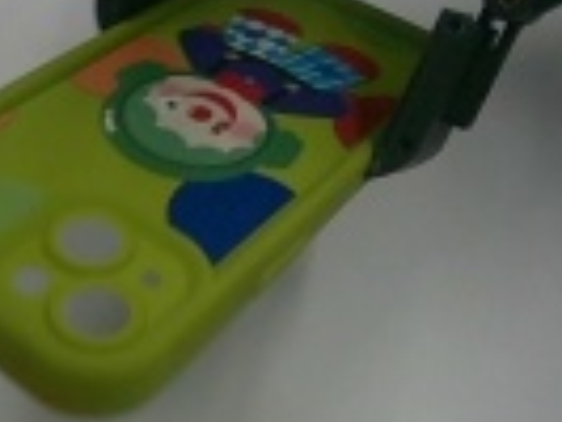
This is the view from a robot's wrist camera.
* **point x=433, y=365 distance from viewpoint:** 272 mm.
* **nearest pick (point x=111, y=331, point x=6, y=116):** Point x=111, y=331.
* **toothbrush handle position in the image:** No toothbrush handle in view.
